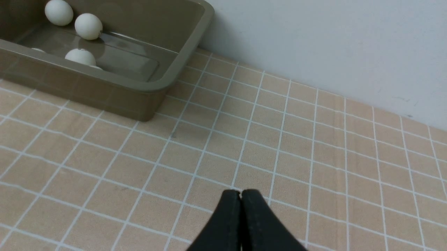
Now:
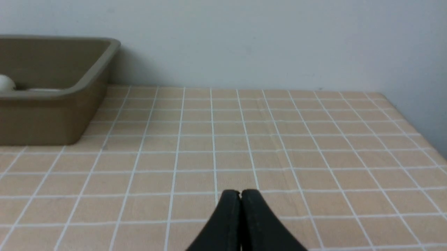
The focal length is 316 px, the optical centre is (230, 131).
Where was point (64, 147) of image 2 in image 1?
[137, 122]
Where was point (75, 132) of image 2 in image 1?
[150, 113]
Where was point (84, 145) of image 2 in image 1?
[155, 125]
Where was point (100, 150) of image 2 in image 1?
[169, 137]
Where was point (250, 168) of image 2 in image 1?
[306, 209]
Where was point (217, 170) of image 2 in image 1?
[272, 200]
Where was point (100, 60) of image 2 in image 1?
[190, 42]
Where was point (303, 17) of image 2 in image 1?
[428, 41]
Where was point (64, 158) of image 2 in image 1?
[135, 137]
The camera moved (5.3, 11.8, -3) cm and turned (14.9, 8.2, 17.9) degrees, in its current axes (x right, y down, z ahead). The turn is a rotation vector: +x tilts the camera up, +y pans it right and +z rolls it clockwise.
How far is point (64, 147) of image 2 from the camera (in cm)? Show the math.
Same point in image 1: (137, 122)
Lens distortion: small
Without the rotation = (137, 122) rotated by (-14.9, -8.2, -17.9) degrees = (96, 246)
Shift in y = 246 - 147 = 99 px
Pixels from centre = 246 - 131 = 115 px
Depth = (focal length × move down - pixels from centre × move ahead) / shift = (316 × 11.8 - 115 × (-3)) / 99 = (3728.8 - (-345)) / 99 = 4073.8 / 99 = 41.1 cm
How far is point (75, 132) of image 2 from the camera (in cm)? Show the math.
Same point in image 1: (150, 113)
Lens distortion: small
Without the rotation = (150, 113) rotated by (-14.9, -8.2, -17.9) degrees = (108, 231)
Shift in y = 231 - 132 = 99 px
Pixels from centre = 231 - 131 = 100 px
Depth = (focal length × move down - pixels from centre × move ahead) / shift = (316 × 11.8 - 100 × (-3)) / 99 = (3728.8 - (-300)) / 99 = 4028.8 / 99 = 40.7 cm
